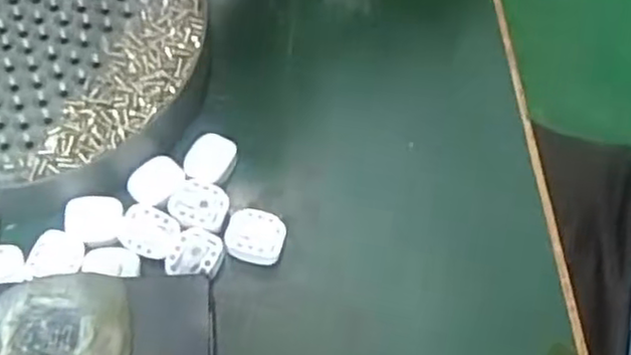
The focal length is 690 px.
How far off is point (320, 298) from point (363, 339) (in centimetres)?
3.4

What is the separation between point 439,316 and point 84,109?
264 mm

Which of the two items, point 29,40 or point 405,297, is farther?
point 405,297

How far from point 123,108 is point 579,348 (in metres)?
0.15

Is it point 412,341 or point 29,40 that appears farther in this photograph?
point 412,341

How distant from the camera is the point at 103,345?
160 mm

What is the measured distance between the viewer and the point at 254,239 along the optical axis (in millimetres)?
193

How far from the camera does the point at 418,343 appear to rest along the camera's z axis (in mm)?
393

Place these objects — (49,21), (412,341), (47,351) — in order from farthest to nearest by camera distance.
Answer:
(412,341) → (49,21) → (47,351)

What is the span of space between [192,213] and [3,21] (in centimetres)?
8.7

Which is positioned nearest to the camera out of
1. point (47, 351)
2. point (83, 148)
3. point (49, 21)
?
point (47, 351)

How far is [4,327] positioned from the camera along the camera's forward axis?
0.16m

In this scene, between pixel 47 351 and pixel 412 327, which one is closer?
pixel 47 351

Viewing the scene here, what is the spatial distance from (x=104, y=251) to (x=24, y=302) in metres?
0.03

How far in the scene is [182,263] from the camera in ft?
0.62

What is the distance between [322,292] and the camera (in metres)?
0.40

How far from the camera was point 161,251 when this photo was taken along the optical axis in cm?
19.1

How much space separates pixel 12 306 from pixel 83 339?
0.02 meters

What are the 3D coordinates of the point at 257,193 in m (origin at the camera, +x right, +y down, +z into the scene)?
(-0.035, 0.010, 0.414)

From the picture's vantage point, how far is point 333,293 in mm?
405

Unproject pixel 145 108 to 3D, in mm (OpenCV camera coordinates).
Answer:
(-49, -20, 199)

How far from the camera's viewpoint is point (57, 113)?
7.90 inches

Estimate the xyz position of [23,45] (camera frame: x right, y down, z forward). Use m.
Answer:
(-0.090, -0.041, 0.211)
